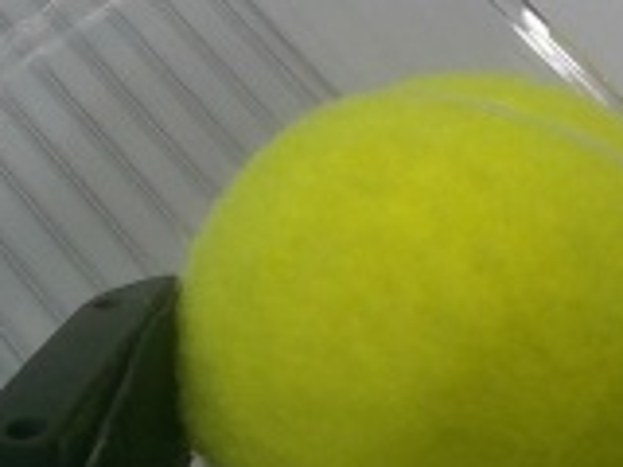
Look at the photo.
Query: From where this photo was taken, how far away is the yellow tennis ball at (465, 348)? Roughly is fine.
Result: About 7cm.
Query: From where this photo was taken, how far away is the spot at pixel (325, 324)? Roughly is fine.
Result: About 7cm.
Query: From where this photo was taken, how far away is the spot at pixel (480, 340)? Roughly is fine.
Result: About 7cm.
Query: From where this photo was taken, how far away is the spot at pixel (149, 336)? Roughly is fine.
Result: About 8cm.
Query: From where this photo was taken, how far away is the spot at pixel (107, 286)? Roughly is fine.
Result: About 18cm.
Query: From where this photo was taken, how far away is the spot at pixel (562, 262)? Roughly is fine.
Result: About 7cm.
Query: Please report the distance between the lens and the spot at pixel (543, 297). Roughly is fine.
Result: About 7cm.
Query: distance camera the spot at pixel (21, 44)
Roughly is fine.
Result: About 20cm.
